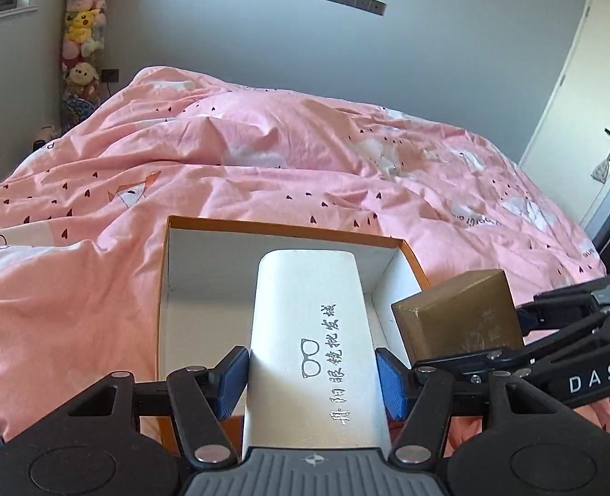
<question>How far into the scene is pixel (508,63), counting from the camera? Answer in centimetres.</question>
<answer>179.3</answer>
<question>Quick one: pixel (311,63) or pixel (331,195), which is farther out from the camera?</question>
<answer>pixel (311,63)</answer>
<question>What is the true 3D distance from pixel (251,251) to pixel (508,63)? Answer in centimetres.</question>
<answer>239.3</answer>
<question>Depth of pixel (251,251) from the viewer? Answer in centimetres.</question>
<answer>39.7</answer>
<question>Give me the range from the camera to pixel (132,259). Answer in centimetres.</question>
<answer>41.5</answer>
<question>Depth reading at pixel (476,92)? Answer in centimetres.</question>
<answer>195.6</answer>
